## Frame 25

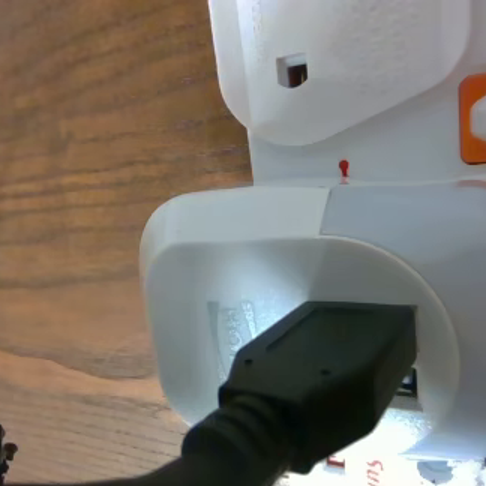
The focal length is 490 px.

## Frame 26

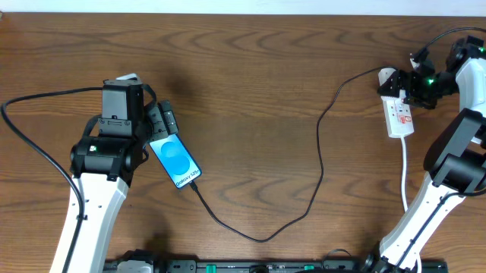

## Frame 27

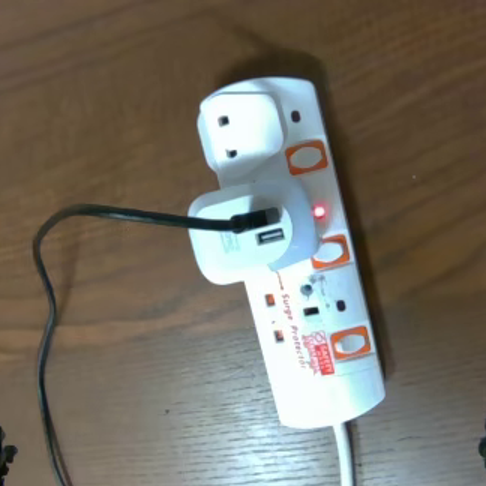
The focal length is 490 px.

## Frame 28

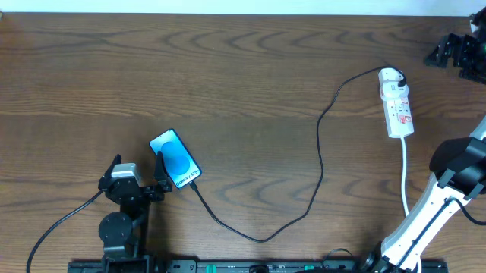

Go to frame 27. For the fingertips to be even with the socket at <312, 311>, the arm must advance one hundred seventy-four millimetres.
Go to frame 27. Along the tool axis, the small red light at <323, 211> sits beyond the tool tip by one hundred ninety millimetres.
